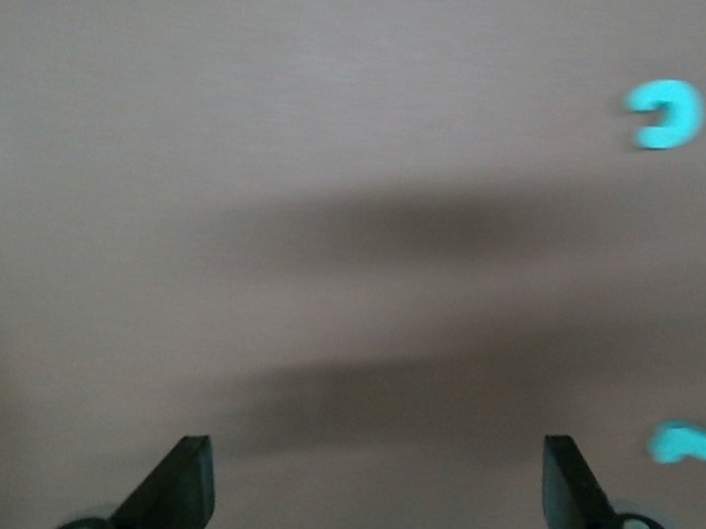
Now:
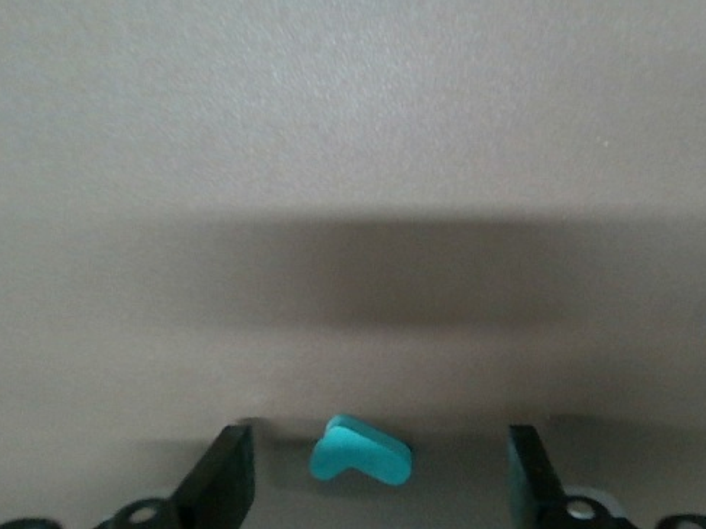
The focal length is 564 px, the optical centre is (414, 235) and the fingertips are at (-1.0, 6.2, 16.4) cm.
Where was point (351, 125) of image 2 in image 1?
[653, 232]
